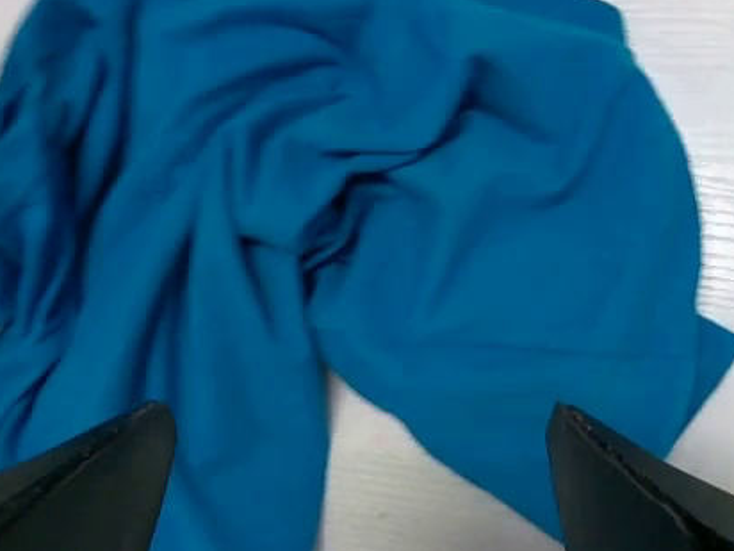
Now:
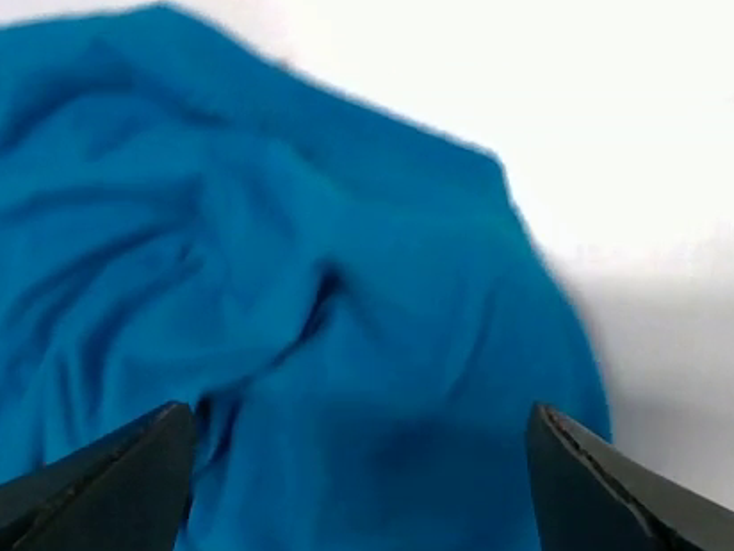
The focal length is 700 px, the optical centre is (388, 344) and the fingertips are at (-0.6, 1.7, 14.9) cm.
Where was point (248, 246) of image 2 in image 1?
[401, 66]
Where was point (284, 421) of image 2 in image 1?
[414, 212]
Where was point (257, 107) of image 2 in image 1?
out of view
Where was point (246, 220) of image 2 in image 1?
[403, 42]
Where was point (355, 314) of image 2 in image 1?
[490, 122]
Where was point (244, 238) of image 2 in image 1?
[400, 56]
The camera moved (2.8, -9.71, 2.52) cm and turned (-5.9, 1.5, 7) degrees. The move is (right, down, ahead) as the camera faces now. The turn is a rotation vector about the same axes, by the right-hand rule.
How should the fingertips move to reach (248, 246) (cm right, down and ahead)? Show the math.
In image 1: (401, 66)
Lens distortion: small
Corrected for the turn = (401, 66) rotated by (5.9, -1.5, -7) degrees = (343, -20)
Shift in y = -20 − 246 = -266 px
Pixels from centre = -20 − 344 = -364 px
Depth = (focal length × move down − pixels from centre × move ahead) / shift = (700 × (-9.71) − (-364) × 2.52) / (-266) = (-6797 − (-917.28)) / (-266) = -5879.72 / (-266) = 22.1 cm
Right of the camera = (x − centre x) × depth / focal length = (248 − 388) × 22.1 / 700 = -4.4 cm
Down from the camera = (y − centre y) × depth / focal length = (246 − 344) × 22.1 / 700 = -3.1 cm
Offset = (right, down, depth) − fingertips = (-4.4, -3.1, 22.1) − (-0.6, 1.7, 14.9) = (-3.8, -4.8, 7.2) cm
Would closing now pinch that exact spot? no
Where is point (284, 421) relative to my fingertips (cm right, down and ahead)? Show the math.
In image 1: (414, 212)
Lens distortion: small
Corrected for the turn = (414, 212) rotated by (5.9, -1.5, -7) degrees = (375, 135)
Shift in y = 135 − 421 = -286 px
Pixels from centre = 135 − 344 = -209 px
Depth = (focal length × move down − pixels from centre × move ahead) / shift = (700 × (-9.71) − (-209) × 2.52) / (-286) = (-6797 − (-526.68)) / (-286) = -6270.32 / (-286) = 21.9 cm
Right of the camera = (x − centre x) × depth / focal length = (284 − 388) × 21.9 / 700 = -3.3 cm
Down from the camera = (y − centre y) × depth / focal length = (421 − 344) × 21.9 / 700 = 2.4 cm
Offset = (right, down, depth) − fingertips = (-3.3, 2.4, 21.9) − (-0.6, 1.7, 14.9) = (-2.7, 0.7, 7.0) cm
Would closing now pinch that exact spot? no
